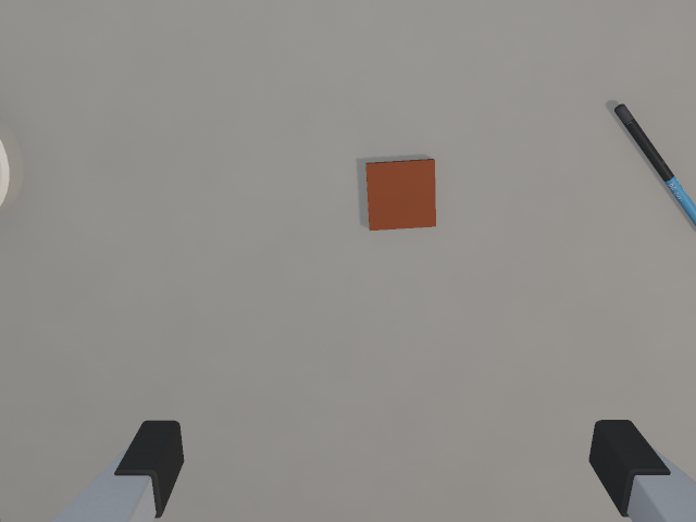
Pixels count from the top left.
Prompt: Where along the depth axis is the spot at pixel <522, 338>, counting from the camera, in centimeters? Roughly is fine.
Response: Looks like 43 centimeters.

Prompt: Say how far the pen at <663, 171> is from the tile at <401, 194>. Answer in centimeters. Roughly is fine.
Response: Best guess: 17 centimeters.

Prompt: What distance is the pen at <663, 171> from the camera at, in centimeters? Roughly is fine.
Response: 38 centimeters.

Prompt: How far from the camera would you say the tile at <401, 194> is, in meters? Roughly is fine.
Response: That's 0.39 meters.

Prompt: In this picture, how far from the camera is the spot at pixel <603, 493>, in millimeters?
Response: Close to 467 millimeters.

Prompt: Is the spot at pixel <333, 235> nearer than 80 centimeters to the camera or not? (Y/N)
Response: Y

